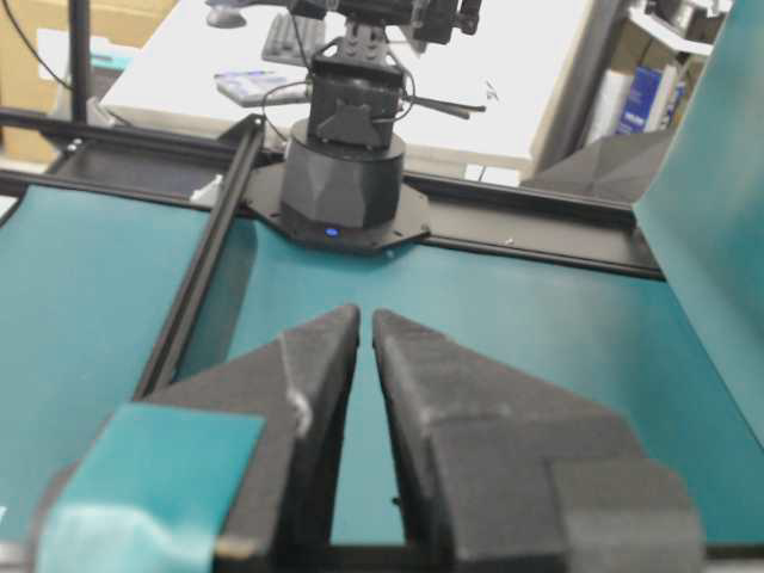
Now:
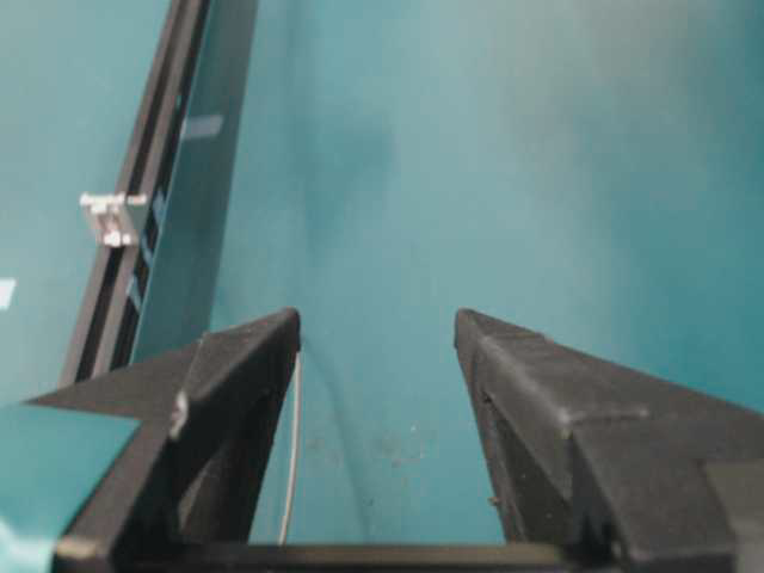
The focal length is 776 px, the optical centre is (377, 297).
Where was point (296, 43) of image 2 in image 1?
[270, 340]
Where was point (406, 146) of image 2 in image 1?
[348, 438]
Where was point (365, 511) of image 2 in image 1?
out of view
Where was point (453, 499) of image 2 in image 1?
out of view
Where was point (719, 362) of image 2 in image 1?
out of view
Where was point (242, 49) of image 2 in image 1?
[226, 338]
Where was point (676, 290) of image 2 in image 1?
out of view
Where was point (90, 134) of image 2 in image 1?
[89, 390]
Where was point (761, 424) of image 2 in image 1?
on the gripper
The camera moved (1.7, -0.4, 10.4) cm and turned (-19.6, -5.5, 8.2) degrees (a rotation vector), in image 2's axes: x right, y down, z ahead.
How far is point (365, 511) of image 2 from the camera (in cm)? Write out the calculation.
In image 1: out of view, so can't triangulate
Depth ≈ 31.1 cm
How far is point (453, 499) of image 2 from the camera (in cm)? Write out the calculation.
In image 1: out of view, so can't triangulate
Depth ≈ 31.4 cm
